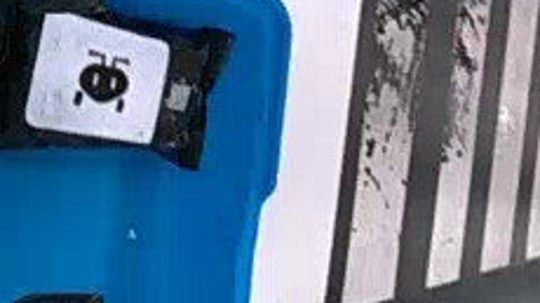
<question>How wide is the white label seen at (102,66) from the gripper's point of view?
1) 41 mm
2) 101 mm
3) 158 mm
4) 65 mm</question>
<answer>4) 65 mm</answer>
